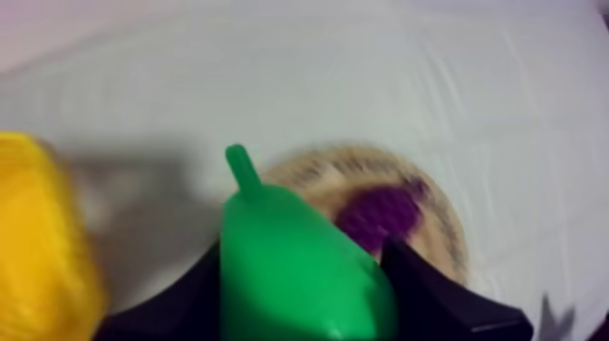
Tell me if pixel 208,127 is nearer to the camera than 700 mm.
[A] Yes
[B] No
[A] Yes

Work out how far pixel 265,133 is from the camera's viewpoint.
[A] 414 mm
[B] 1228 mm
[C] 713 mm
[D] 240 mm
[A] 414 mm

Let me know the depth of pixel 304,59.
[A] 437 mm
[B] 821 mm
[A] 437 mm

